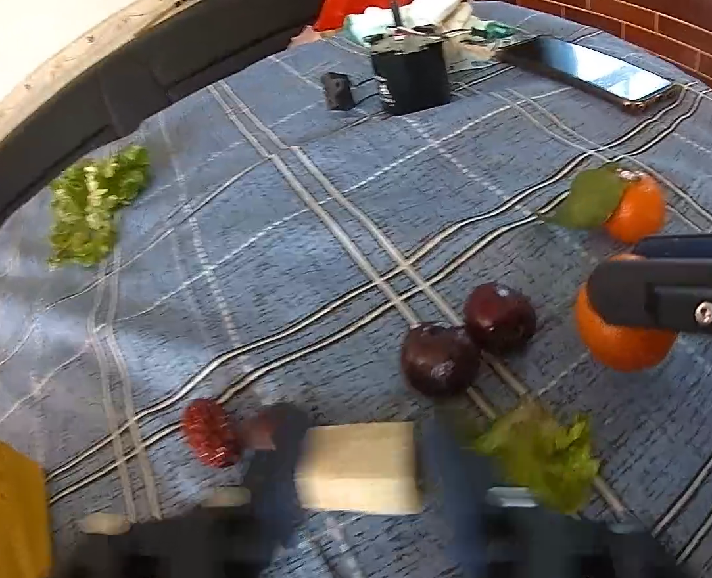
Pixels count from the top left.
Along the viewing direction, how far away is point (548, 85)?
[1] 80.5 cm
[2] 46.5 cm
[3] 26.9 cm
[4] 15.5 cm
3
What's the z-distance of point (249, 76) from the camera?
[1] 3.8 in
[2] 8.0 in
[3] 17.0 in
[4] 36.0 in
3
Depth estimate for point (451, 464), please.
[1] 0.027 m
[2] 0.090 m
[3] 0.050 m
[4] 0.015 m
2
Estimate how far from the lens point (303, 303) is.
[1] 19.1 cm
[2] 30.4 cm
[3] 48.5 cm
1
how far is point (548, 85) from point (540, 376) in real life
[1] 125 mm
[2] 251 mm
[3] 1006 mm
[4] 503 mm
2
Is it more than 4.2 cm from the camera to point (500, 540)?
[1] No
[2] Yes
2
